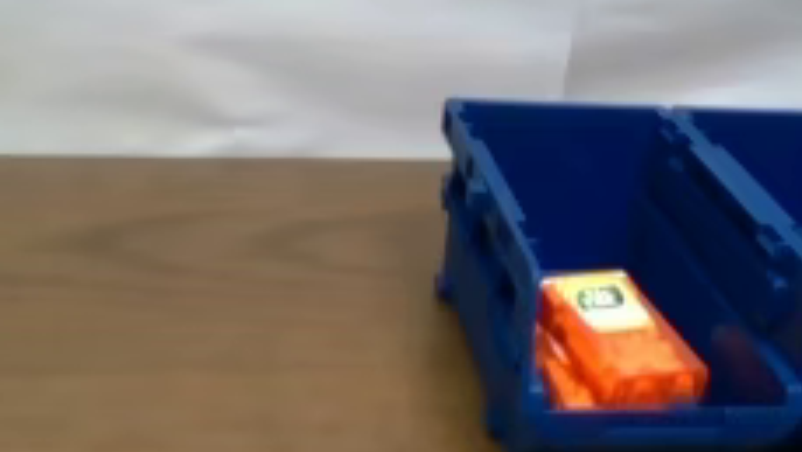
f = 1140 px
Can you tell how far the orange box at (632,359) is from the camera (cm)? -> 38.7 cm
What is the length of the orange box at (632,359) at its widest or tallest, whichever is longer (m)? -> 0.060 m
